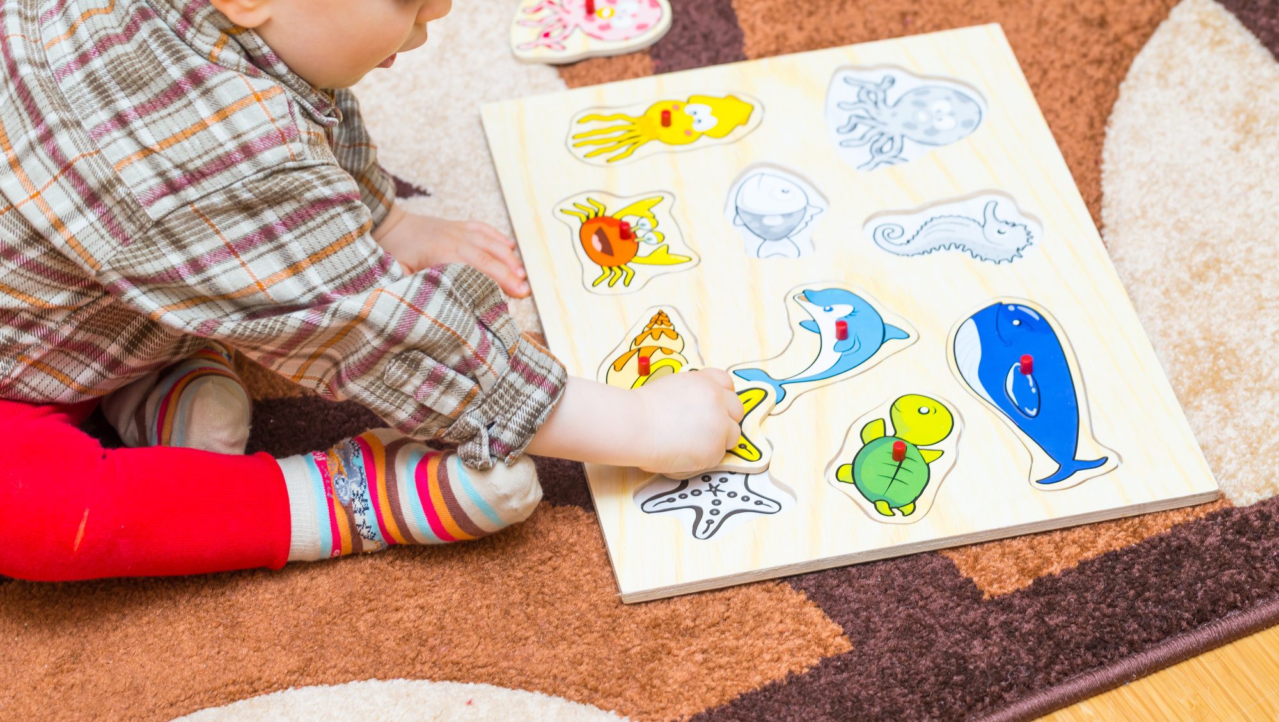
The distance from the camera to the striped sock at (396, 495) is 82.6 centimeters.
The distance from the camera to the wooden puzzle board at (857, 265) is 91.5 centimeters.
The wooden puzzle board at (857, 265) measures 30.1 centimeters across.
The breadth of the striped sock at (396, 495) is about 5.0 centimeters.
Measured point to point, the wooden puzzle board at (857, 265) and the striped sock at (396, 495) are 26.3 centimeters apart.
